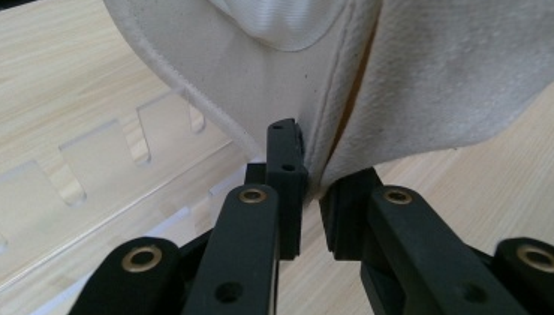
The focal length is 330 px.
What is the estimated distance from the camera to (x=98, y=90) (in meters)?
0.270

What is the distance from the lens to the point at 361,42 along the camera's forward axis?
0.212 ft

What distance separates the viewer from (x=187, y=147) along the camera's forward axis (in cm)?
21.4

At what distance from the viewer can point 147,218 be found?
20.2 cm

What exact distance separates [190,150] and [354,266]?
0.125 metres

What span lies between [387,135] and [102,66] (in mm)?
287

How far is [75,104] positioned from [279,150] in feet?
0.769

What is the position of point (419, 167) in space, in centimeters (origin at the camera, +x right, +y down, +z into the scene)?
(10.3, 0.7, 23.3)

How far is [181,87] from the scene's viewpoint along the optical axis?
0.581ft

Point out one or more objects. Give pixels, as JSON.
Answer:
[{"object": "clear slotted acrylic rack", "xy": [80, 186]}]

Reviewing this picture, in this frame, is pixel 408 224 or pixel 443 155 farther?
pixel 443 155

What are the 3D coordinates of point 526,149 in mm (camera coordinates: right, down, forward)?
(194, -6, 246)

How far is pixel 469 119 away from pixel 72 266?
20.4 centimetres

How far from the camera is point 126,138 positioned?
0.174 m

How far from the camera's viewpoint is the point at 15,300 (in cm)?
17.2

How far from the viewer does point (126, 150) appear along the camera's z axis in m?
0.178

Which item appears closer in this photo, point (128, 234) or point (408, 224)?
point (408, 224)

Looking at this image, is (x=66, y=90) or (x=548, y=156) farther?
(x=66, y=90)
